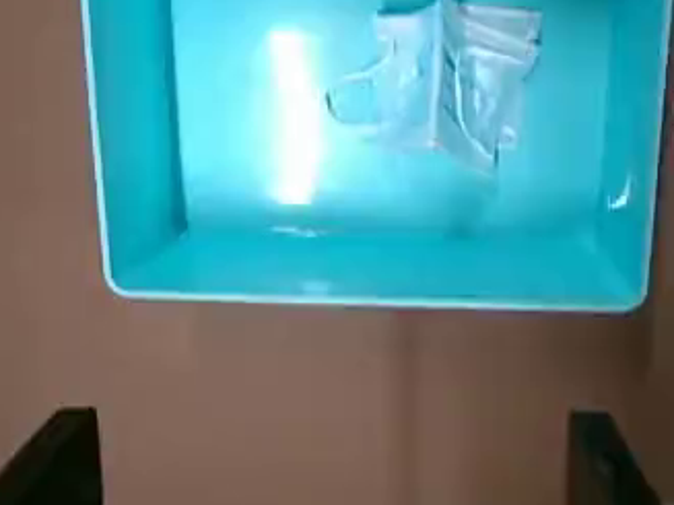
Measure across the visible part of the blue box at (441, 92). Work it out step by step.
True span ≈ 32.3 cm
Edges: (89, 92), (662, 92)
Span in pixels = 662 - 89 = 573 px
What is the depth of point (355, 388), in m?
0.60
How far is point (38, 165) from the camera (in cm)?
57.2
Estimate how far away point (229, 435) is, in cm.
61.5
